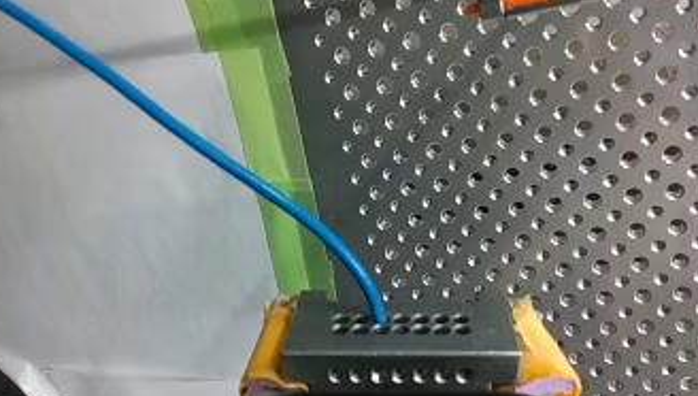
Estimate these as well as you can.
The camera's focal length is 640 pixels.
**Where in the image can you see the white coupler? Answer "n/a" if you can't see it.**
n/a

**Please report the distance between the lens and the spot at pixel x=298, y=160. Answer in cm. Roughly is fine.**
39 cm.

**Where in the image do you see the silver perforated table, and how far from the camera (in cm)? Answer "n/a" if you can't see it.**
x=626, y=231, 34 cm

